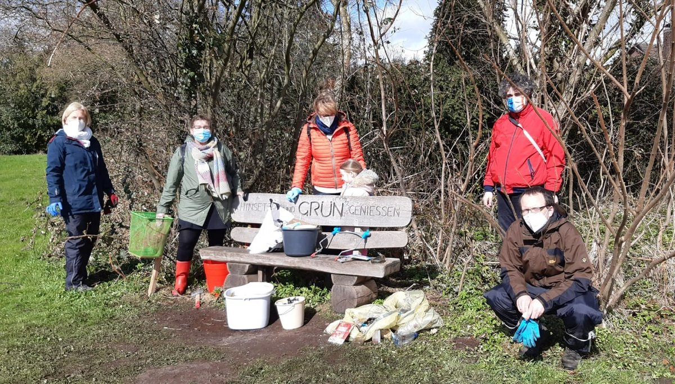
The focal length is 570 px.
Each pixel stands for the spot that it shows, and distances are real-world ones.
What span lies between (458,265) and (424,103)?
271 centimetres

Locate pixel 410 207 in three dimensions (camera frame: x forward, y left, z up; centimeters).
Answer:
(505, -65, -14)

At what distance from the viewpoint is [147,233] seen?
5156 mm

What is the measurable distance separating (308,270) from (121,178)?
3.06 metres

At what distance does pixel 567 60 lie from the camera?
17.6 feet

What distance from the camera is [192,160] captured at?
523cm

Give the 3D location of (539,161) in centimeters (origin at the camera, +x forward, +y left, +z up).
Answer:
(421, -150, 23)

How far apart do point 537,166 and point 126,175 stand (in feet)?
14.3

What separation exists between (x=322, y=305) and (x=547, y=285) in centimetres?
207

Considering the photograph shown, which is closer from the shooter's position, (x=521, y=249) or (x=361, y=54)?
(x=521, y=249)

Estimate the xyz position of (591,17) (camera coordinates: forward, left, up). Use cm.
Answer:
(579, -260, 178)

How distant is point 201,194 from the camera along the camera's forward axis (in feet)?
17.4

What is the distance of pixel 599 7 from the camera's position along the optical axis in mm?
5801

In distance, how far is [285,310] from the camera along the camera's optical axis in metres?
4.47

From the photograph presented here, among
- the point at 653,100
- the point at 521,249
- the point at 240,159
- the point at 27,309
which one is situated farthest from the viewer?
the point at 653,100

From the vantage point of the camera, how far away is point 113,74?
617 cm

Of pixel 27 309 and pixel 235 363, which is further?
pixel 27 309

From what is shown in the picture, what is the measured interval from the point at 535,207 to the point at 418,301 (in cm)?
130

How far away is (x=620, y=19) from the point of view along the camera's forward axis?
2822 millimetres

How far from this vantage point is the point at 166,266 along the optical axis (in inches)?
231

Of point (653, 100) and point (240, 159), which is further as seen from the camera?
point (653, 100)

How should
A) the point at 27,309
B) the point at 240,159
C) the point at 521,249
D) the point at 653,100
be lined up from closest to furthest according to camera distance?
the point at 521,249, the point at 27,309, the point at 240,159, the point at 653,100

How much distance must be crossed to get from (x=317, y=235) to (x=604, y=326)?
2396 mm
